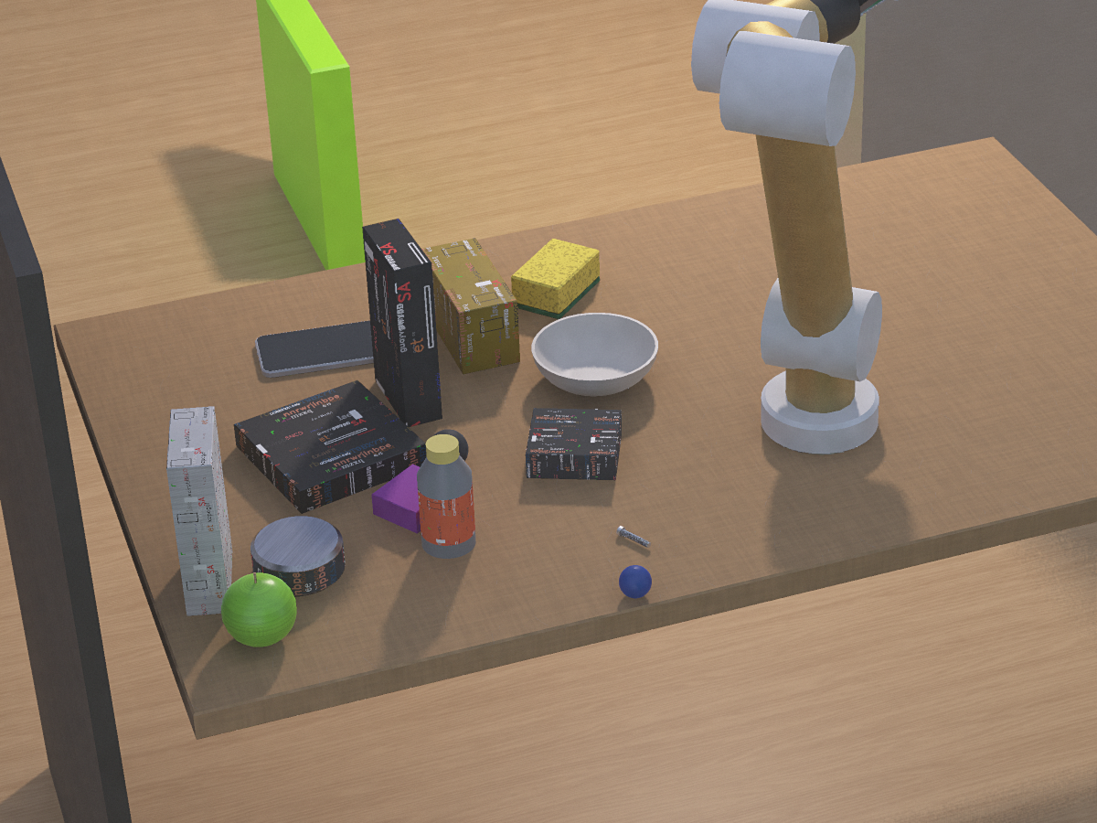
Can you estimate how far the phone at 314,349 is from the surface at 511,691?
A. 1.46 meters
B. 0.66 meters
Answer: B.
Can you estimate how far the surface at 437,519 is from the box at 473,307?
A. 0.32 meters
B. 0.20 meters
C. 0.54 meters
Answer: A.
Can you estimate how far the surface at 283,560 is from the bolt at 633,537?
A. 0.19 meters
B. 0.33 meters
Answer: B.
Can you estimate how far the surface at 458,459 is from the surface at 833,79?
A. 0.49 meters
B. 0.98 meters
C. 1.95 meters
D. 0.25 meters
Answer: A.
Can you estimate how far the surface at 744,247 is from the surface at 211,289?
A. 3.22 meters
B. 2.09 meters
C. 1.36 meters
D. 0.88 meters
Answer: C.
